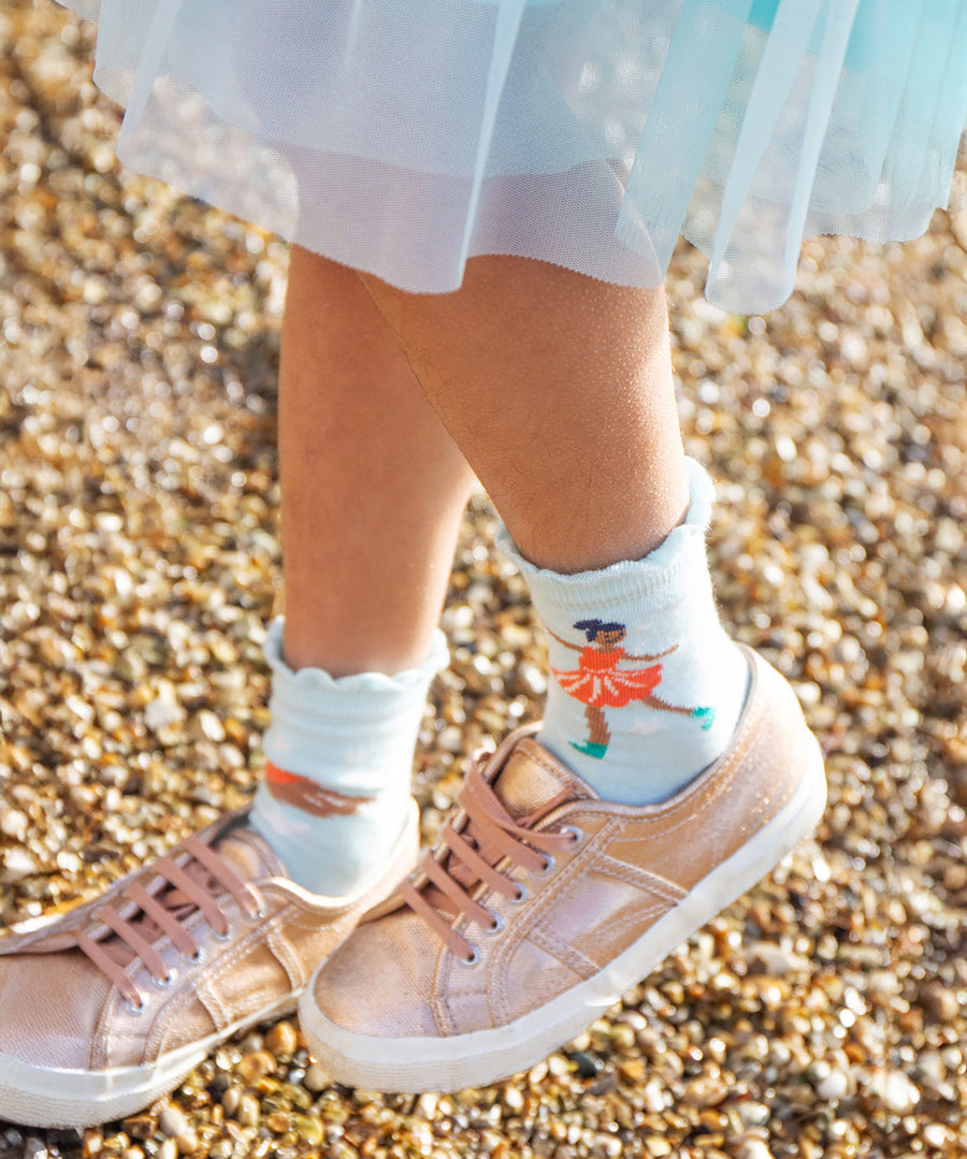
Looking at the light blue sock at pixel [639, 663] and the spot at pixel [794, 927], what sits nearer the lens is the light blue sock at pixel [639, 663].
Of the spot at pixel [572, 932] and the spot at pixel [500, 116], the shallower in depth is the spot at pixel [500, 116].
Between the spot at pixel [919, 962] and the rose gold sneaker at pixel [554, 903], the more distant from the lens is the spot at pixel [919, 962].
The Euclidean distance from the white rubber sole at pixel [573, 1002] to the rose gold sneaker at pixel [554, 903] measures 0.032 m.
